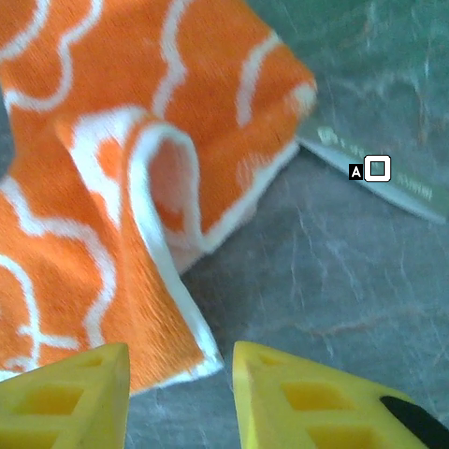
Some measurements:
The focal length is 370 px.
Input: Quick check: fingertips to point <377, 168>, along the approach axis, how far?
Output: 68 mm
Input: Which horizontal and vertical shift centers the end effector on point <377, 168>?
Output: Right: 77 mm / up: 29 mm
